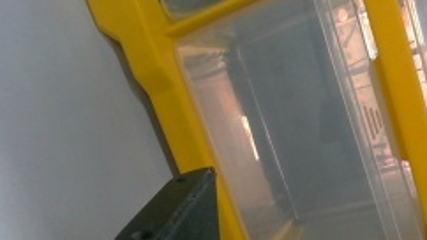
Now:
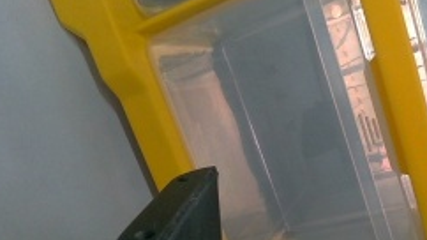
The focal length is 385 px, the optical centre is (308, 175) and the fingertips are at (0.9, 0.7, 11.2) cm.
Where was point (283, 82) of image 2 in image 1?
[291, 80]
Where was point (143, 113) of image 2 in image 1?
[170, 108]
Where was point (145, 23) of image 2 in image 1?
[173, 27]
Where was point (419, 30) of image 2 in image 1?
[417, 34]
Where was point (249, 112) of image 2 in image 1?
[261, 108]
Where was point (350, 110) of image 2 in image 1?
[356, 107]
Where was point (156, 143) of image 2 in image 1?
[181, 136]
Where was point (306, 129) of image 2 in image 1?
[314, 125]
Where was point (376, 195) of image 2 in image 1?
[382, 186]
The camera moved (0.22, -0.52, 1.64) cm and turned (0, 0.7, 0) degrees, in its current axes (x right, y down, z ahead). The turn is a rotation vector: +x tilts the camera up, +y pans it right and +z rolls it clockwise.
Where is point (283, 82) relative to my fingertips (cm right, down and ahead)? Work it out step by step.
Match in image 1: (291, 80)
Lens distortion: small
Corrected for the turn = (291, 80) rotated by (0, -0.7, 0) degrees = (286, 80)
Disparity in x = 286 - 283 = 3 px, too small to triangulate
Depth by eye ≈ 14.3 cm
Right of the camera = (x - centre x) * depth / focal length = (283 - 308) * 14.3 / 385 = -0.9 cm
Down from the camera = (y - centre y) * depth / focal length = (82 - 175) * 14.3 / 385 = -3.5 cm
From the fingertips = (right, down, depth) - fingertips = (-0.9, -3.5, 14.3) - (0.9, 0.7, 11.2) = (-1.8, -4.2, 3.1) cm
Would closing now pinch that exact spot? no
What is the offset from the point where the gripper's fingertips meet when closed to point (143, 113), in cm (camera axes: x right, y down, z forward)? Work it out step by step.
Match in image 1: (170, 108)
Lens distortion: small
Corrected for the turn = (170, 108) rotated by (0, -0.7, 0) degrees = (165, 108)
Disparity in x = 165 - 143 = 22 px
Pixels from centre = 165 - 308 = -143 px
Depth = (focal length * move right - pixels from centre * move ahead) / disparity = (385 * 0.22 - (-143) * 1.64) / 22 = (84.7 - (-234.52)) / 22 = 319.22 / 22 = 14.5 cm
Right of the camera = (x - centre x) * depth / focal length = (143 - 308) * 14.5 / 385 = -6.2 cm
Down from the camera = (y - centre y) * depth / focal length = (113 - 175) * 14.5 / 385 = -2.3 cm
From the fingertips = (right, down, depth) - fingertips = (-6.2, -2.3, 14.5) - (0.9, 0.7, 11.2) = (-7.1, -3.0, 3.3) cm
Would closing now pinch that exact spot? no
